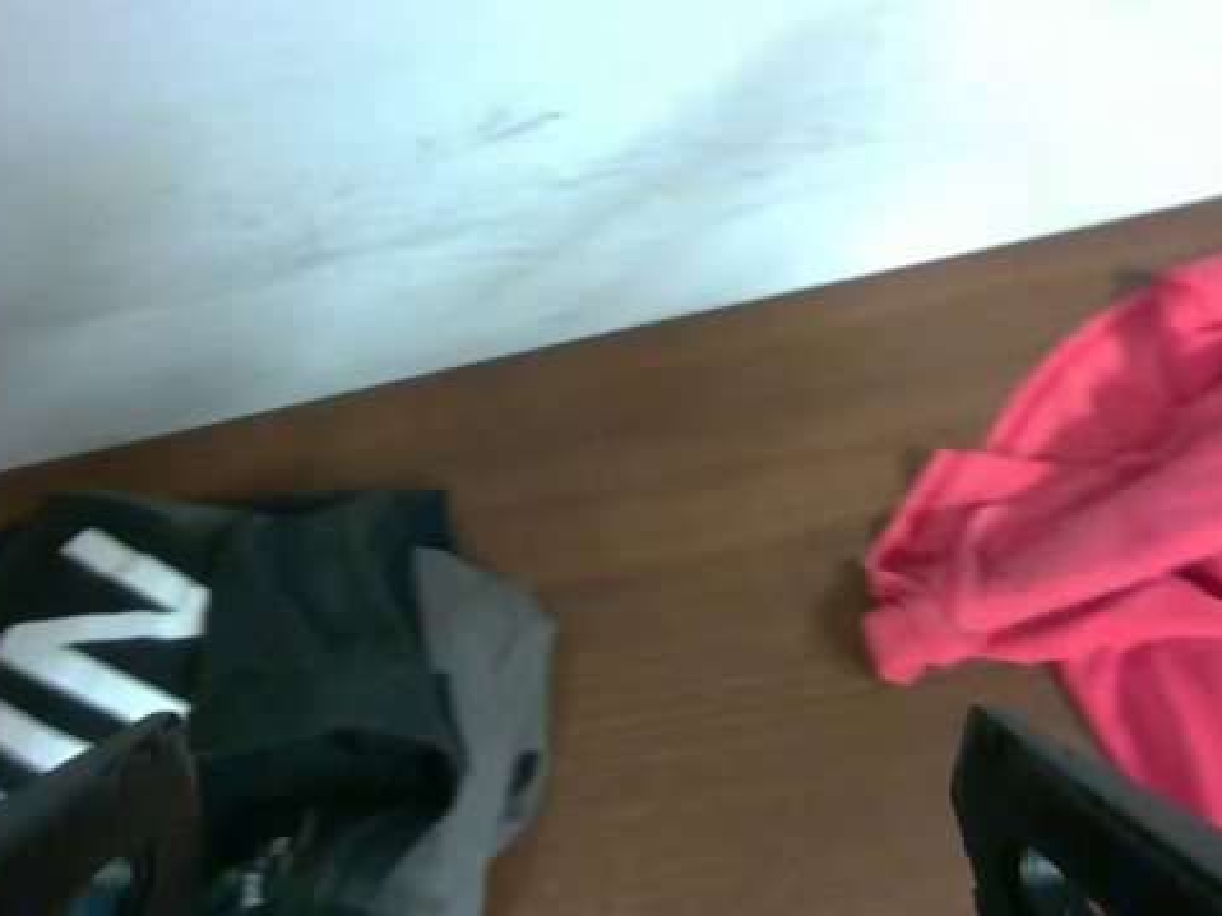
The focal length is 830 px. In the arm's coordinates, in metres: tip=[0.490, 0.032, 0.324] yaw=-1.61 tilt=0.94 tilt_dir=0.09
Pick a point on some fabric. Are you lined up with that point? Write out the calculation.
Fabric: at (1149, 547)
Spot straight below the gripper: (698, 848)
Gap right in the image ≈ 0.207 m
Gap up in the image ≈ 0.120 m
Image right, in the arm's axes = (cos(yaw), sin(yaw)) = (cos(-1.61), sin(-1.61)) = (-0.039, -0.999)
Image up, in the arm's axes = (-sin(yaw), cos(yaw)) = (0.999, -0.039)
Move = gap right * image right + gap up * image up = 0.207 * (-0.039, -0.999) + 0.120 * (0.999, -0.039) = (0.112, -0.211) m
Goal = tip + move = (0.490, 0.032) + (0.112, -0.211) = (0.602, -0.179) m
Length of the move = sqrt(0.112^2 + (-0.211)^2) = 0.239 m
Lined up (within 0.02 m)? 0.239 >= 0.02, so no
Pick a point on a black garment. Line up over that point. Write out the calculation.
Black garment: at (269, 646)
Spot straight below the gripper: (698, 848)
Gap right in the image ≈ -0.166 m
Gap up in the image ≈ 0.071 m
Image right, in the arm's axes = (cos(yaw), sin(yaw)) = (cos(-1.61), sin(-1.61)) = (-0.039, -0.999)
Image up, in the arm's axes = (-sin(yaw), cos(yaw)) = (0.999, -0.039)
Move = gap right * image right + gap up * image up = -0.166 * (-0.039, -0.999) + 0.071 * (0.999, -0.039) = (0.077, 0.163) m
Goal = tip + move = (0.490, 0.032) + (0.077, 0.163) = (0.567, 0.195) m
Length of the move = sqrt(0.077^2 + 0.163^2) = 0.180 m
Lined up already (within 0.02 m)? 0.180 >= 0.02, so no
